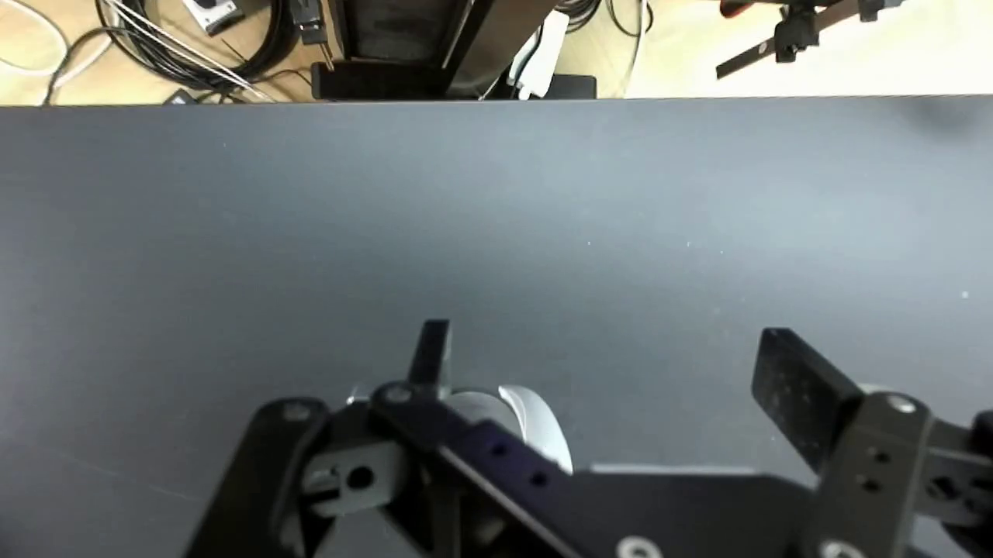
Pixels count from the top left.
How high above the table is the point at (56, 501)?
Around 0 mm.
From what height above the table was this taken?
Around 486 mm.
